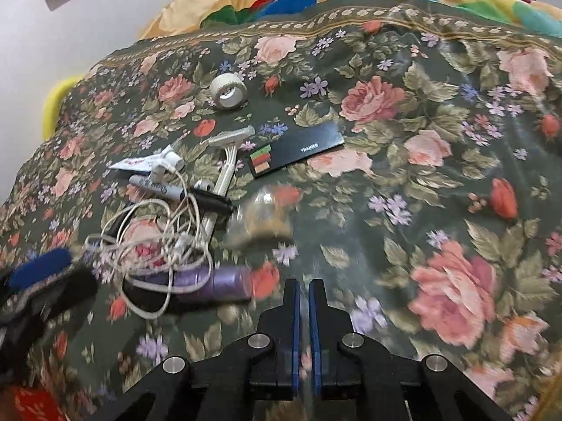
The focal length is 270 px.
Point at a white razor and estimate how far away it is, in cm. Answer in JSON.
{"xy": [228, 148], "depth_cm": 21.7}
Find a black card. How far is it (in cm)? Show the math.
Position in the image: (298, 150)
Edges: (249, 164), (338, 129)
Span in pixels = √((338 − 249)² + (164 − 129)²) = 96 px
Physical span ≈ 7.5 cm
Depth = focal length × physical span ÷ span in pixels = 270 × 7.5 ÷ 96 = 21.1 cm
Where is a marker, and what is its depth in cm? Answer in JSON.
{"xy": [159, 189], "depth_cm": 20.0}
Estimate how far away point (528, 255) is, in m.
0.132
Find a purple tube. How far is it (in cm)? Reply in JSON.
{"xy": [224, 282], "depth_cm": 14.5}
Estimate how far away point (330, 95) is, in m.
0.231
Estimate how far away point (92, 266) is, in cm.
19.4
